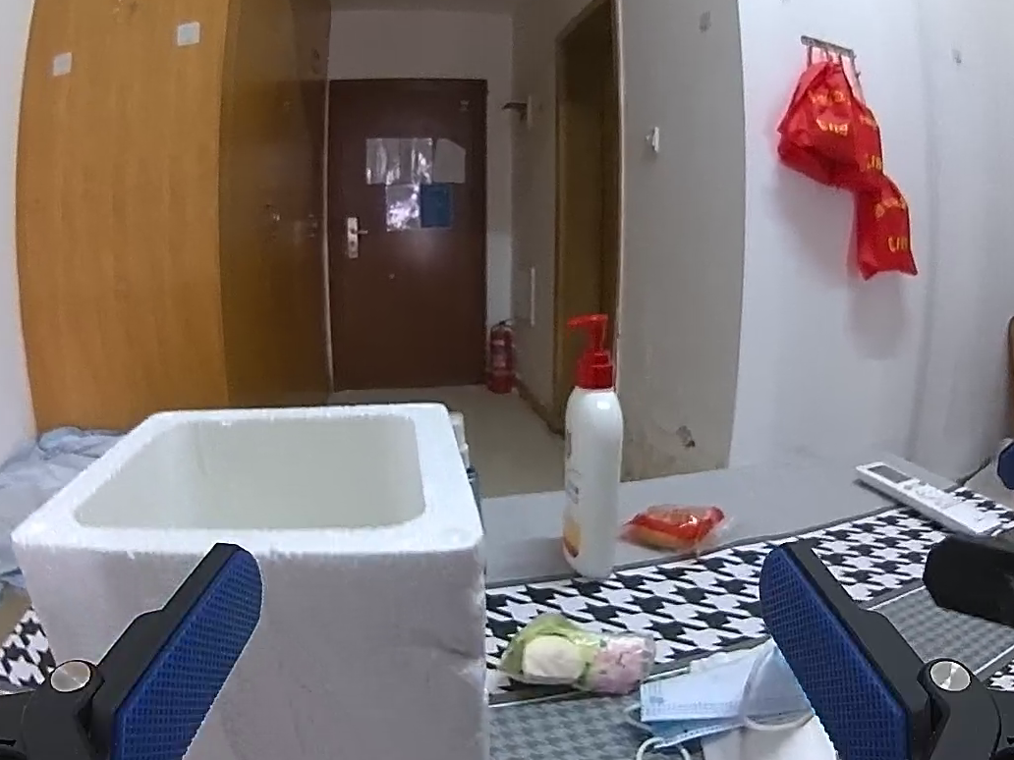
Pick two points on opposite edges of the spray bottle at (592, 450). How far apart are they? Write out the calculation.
Physical size: about 20.0 cm
Opposite edges: (590, 577), (596, 315)
Size in the image = sqrt((596 - 590)^2 + (577 - 315)^2) = 262 px
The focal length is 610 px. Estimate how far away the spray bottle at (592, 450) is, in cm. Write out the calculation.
Depth = focal length * physical size / size in the image = 610 * 20.0 / 262 = 46.6 cm
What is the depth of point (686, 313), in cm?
175.1
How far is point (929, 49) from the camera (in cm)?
142.7
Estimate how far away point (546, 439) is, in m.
3.031
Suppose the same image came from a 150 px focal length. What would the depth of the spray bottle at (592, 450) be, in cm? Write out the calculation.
Depth = focal length * physical size / size in the image = 150 * 20.0 / 262 = 11.5 cm
